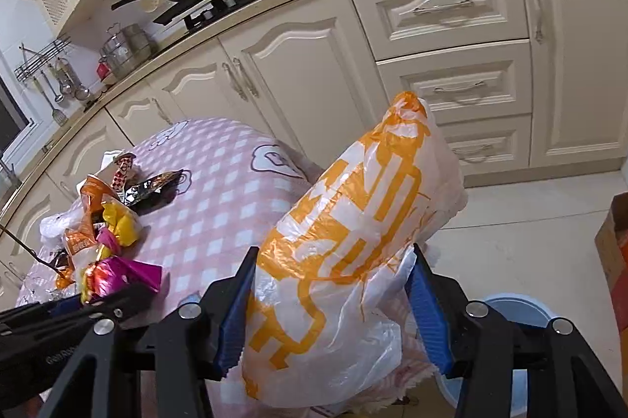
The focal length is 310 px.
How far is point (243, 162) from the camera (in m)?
0.251
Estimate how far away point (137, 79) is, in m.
0.938
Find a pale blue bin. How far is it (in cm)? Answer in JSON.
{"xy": [518, 308], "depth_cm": 47.3}
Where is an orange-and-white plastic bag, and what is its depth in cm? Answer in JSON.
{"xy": [338, 254], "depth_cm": 9.7}
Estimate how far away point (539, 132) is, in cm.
74.7
